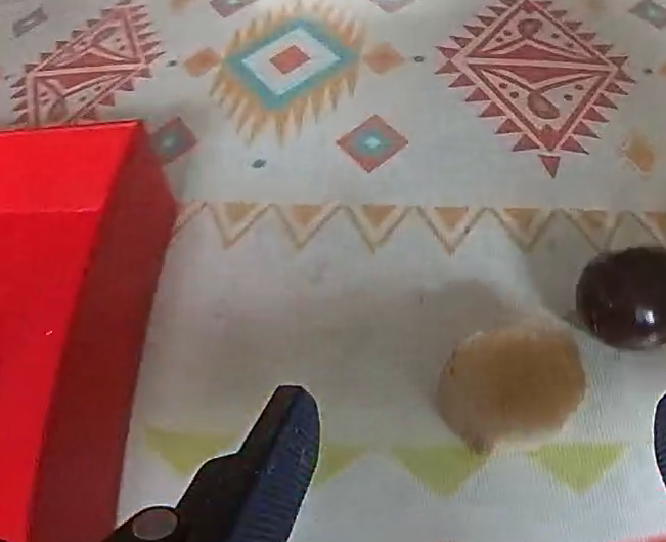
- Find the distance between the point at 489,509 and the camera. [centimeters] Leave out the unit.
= 13.2
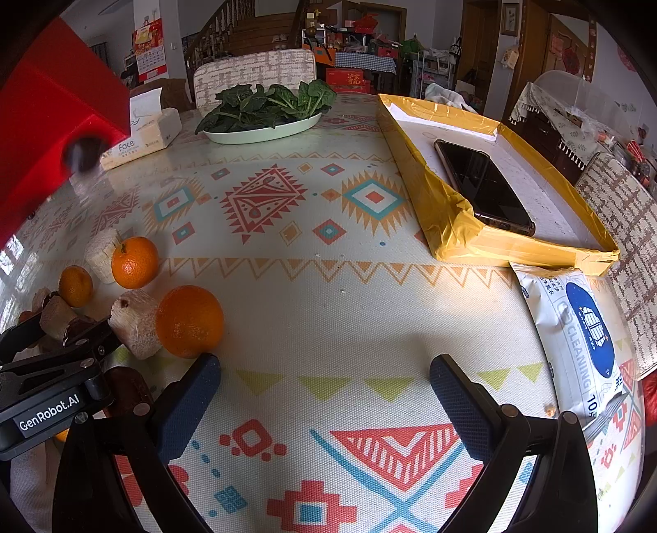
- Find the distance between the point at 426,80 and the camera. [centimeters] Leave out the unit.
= 248.4
